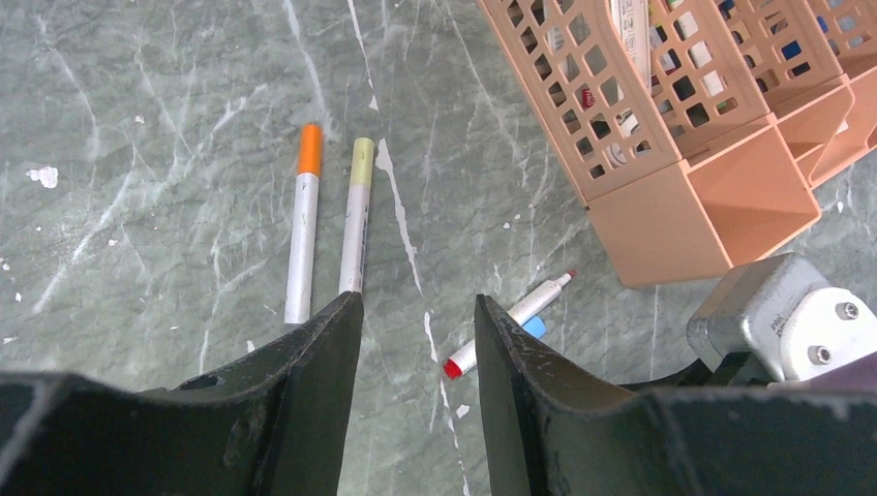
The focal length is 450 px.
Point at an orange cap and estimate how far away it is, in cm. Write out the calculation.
Position in the image: (311, 133)
Endpoints: (308, 172), (313, 124)
Span in pixels = sqrt((313 - 308)^2 + (172 - 124)^2) = 48 px
Real span ≈ 2.9 cm
Distance = focal length * real span / span in pixels = 450 * 2.9 / 48 = 27.2 cm
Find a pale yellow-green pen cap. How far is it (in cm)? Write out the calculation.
Position in the image: (363, 145)
Endpoints: (360, 183), (364, 137)
Span in pixels = sqrt((364 - 360)^2 + (183 - 137)^2) = 46 px
Real span ≈ 2.8 cm
Distance = focal length * real span / span in pixels = 450 * 2.8 / 46 = 27.4 cm
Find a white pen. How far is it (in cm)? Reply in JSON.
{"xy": [537, 300], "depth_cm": 28.6}
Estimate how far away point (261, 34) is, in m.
0.273
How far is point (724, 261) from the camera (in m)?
0.238
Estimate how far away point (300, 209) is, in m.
0.254
